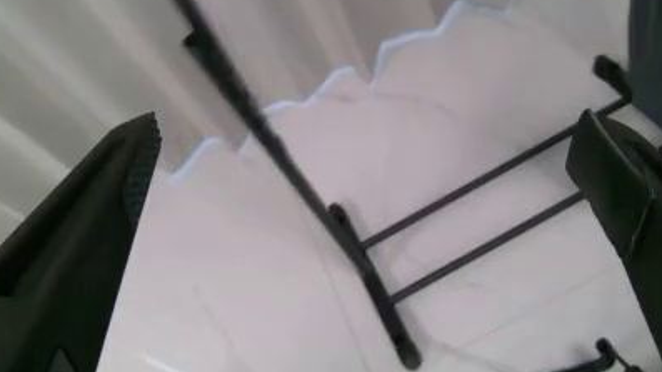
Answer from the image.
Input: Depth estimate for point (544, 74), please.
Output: 4.4 feet.
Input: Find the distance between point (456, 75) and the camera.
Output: 4.7 feet.
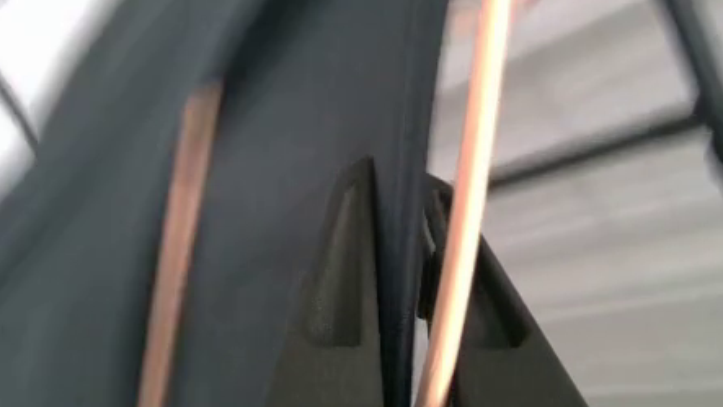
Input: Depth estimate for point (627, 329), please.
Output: 3.8 feet.
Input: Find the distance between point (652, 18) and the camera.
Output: 2.9 feet.
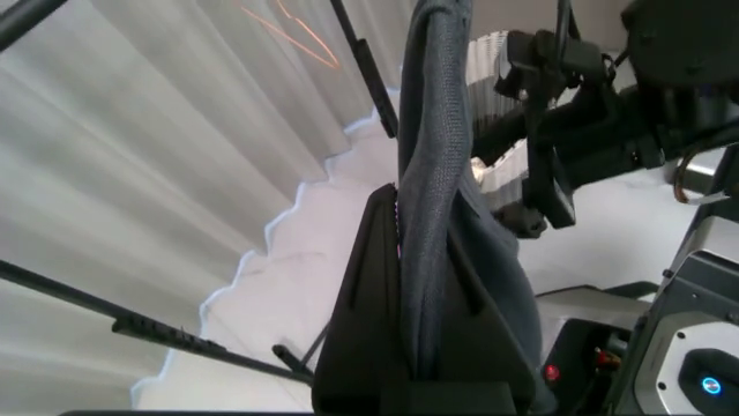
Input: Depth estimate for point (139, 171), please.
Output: 3.8 feet.
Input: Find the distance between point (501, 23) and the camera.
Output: 5.6 feet.
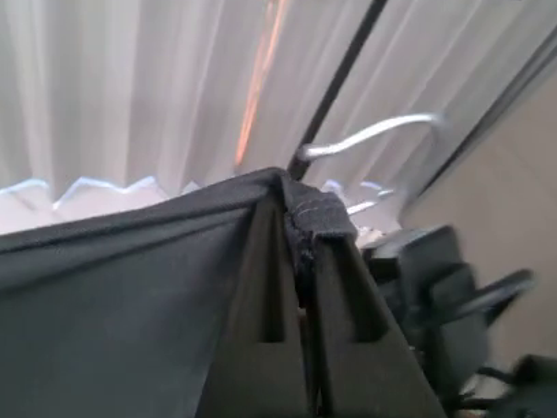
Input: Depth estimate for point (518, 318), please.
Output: 5.4 feet.
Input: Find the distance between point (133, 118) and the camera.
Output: 4.6 feet.
